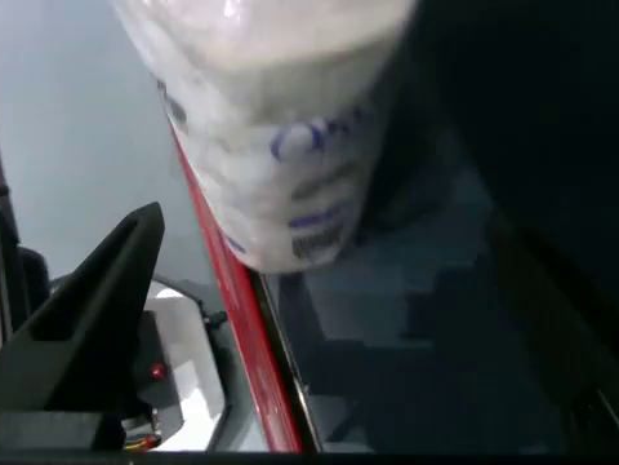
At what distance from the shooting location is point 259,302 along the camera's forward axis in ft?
0.74

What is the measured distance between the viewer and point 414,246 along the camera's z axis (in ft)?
0.75

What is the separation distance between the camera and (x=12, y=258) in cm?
36.6

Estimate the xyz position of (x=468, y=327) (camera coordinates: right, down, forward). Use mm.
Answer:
(78, 47, 212)

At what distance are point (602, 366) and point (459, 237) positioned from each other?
14.9 cm

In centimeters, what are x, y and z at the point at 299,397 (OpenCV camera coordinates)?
(-0.4, 8.1, 20.9)

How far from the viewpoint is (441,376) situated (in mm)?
206

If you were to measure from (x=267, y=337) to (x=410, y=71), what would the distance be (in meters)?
0.17

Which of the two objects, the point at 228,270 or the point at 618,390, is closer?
the point at 618,390

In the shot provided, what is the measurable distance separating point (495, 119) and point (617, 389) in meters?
0.19

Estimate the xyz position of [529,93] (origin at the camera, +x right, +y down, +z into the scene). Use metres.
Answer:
(0.123, -0.077, 0.241)

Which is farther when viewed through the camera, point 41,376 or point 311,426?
point 311,426

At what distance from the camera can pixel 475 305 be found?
0.705ft

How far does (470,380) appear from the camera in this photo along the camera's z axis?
0.670 feet

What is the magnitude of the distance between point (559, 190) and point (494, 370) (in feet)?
0.32

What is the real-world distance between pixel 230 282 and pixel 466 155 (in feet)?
0.49

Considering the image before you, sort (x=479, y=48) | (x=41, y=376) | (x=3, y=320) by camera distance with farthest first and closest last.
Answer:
(x=3, y=320) > (x=479, y=48) > (x=41, y=376)

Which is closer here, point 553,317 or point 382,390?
point 553,317

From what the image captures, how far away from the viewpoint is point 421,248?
0.23 m

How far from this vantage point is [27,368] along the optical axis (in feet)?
0.24

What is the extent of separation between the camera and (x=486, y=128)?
0.24 meters

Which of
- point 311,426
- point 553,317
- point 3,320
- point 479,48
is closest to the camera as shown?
point 553,317

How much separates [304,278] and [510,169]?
125 millimetres
